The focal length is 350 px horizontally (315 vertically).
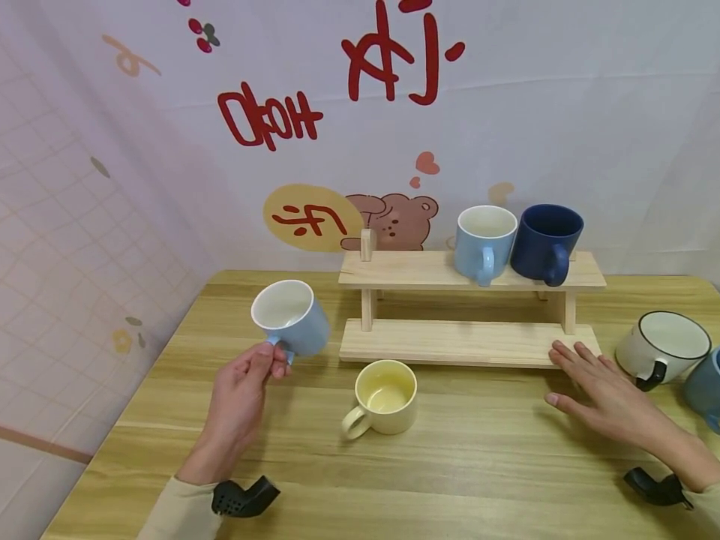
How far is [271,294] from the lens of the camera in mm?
459

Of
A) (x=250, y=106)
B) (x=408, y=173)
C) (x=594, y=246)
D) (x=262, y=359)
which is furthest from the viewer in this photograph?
(x=594, y=246)

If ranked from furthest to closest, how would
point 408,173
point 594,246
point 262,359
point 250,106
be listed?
point 594,246 → point 408,173 → point 250,106 → point 262,359

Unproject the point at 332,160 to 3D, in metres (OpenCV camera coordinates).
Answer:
(-0.042, -0.189, 0.553)

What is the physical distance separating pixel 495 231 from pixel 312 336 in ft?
0.985

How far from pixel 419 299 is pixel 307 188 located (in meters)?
0.294

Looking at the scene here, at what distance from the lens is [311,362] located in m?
0.601

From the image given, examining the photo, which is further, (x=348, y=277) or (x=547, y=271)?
(x=348, y=277)

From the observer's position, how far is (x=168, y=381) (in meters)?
0.615

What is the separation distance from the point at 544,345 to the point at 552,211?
0.225 m

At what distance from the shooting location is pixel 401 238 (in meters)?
0.652

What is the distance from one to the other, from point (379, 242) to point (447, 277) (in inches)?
7.54

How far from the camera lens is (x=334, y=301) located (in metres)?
0.692

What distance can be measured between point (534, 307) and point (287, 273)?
0.505m

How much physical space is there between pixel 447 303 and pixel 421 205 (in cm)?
20.4

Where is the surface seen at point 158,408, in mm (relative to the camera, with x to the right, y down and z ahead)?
(-310, 239, 580)

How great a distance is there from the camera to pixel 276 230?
2.220 feet

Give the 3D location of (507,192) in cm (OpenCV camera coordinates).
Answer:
(24.4, -14.3, 55.8)

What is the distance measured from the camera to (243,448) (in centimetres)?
39.4

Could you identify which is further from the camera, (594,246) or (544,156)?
(594,246)

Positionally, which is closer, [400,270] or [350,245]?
[400,270]

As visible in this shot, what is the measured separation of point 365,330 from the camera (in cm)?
57.5

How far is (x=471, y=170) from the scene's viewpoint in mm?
536
